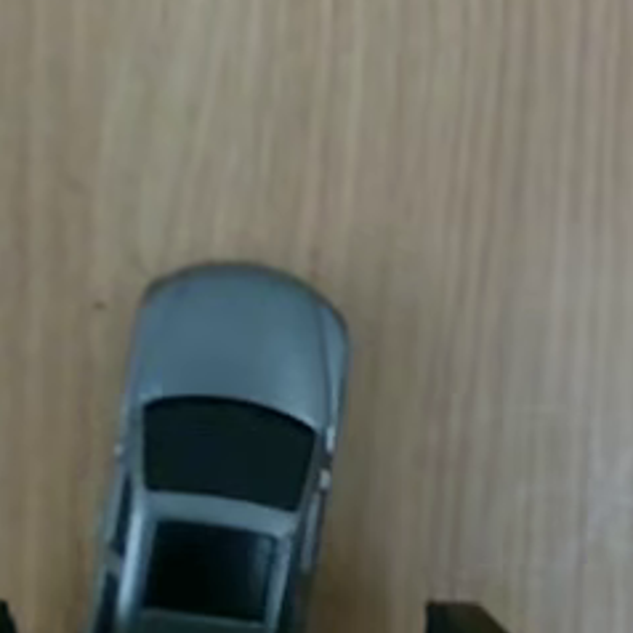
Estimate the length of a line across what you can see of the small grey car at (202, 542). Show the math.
Real size ≈ 2.5 cm
Edges: (102, 527), (315, 561)
Size in the image = √((315 − 102)² + (561 − 527)²) = 216 px
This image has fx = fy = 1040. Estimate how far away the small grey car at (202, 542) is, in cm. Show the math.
Distance = focal length × real size ÷ size in the image = 1040 × 2.5 ÷ 216 = 12.0 cm
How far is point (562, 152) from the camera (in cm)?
14.3
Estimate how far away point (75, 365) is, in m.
0.14
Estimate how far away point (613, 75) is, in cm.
14.4
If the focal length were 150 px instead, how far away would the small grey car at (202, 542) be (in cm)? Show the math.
Distance = focal length × real size ÷ size in the image = 150 × 2.5 ÷ 216 = 1.7 cm
